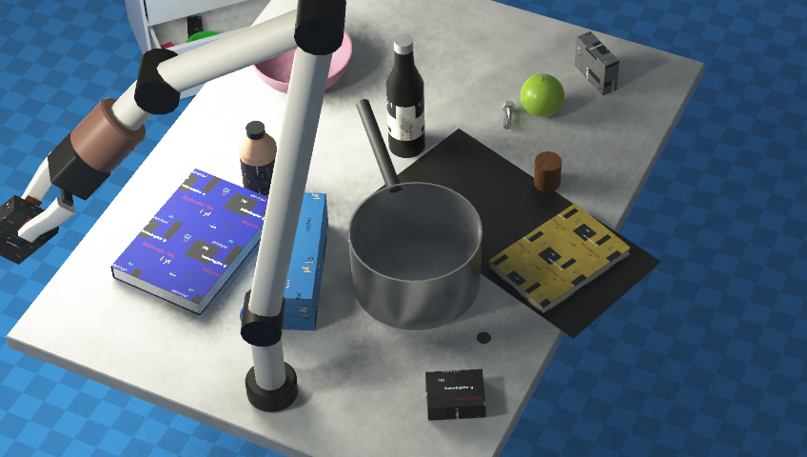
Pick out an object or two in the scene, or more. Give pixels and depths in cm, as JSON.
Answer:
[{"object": "cylinder", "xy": [547, 171], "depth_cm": 288.6}, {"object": "book", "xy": [194, 242], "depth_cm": 283.0}]

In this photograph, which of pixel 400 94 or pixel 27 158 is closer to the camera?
pixel 400 94

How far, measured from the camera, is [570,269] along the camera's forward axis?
2788mm

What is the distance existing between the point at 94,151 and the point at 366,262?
0.629 m

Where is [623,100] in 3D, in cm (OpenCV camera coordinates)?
(36.8, -21.4, 305.7)

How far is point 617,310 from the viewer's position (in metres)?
3.649

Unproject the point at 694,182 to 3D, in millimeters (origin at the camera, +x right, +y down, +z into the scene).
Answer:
(616, -98, 3878)

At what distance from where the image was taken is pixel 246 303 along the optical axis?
8.311ft

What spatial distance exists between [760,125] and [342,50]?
124.7 cm

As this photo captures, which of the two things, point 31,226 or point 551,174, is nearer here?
point 31,226

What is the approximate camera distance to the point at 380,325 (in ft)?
9.013

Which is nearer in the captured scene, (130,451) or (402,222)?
(402,222)

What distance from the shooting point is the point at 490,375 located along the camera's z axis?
8.789 feet

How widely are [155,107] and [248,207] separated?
23.61 inches

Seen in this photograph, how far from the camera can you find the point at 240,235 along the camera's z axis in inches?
111.70

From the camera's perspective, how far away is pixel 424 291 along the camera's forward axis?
2669 millimetres

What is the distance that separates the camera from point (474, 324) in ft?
9.003

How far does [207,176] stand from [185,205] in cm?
6.9
